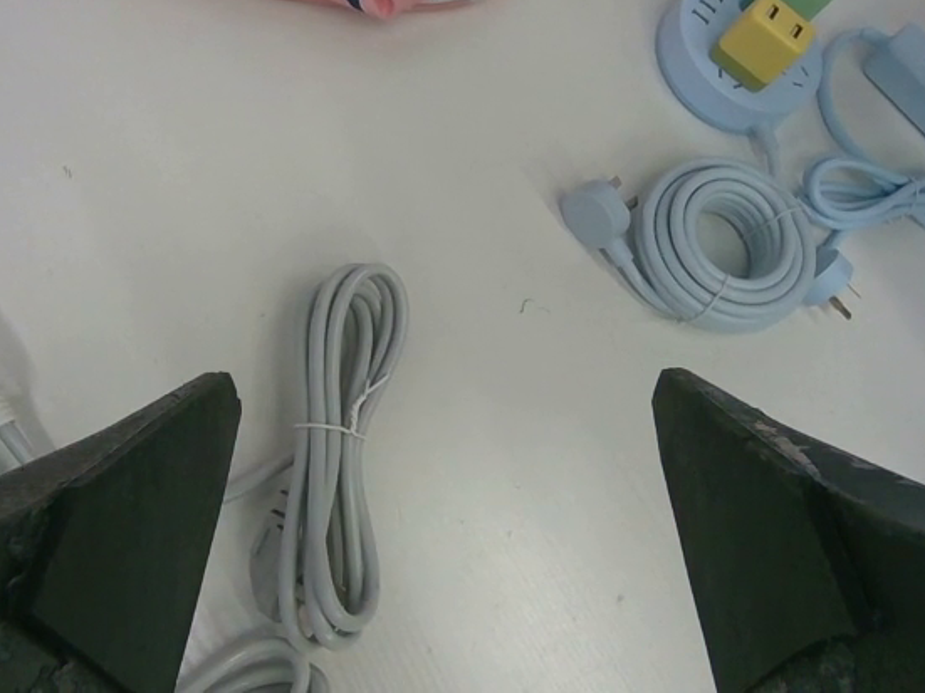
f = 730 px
If this photo were cropped to just its right half, would most of the round blue socket hub survive the crop? -> yes
Turning the photo 90 degrees so its left edge becomes the bottom, would the round blue socket hub be below or above the gripper? -> above
Would at least one of these be false in the camera view: 'the yellow plug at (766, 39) is right of the gripper', 'the gripper is left of the yellow plug'? -> no
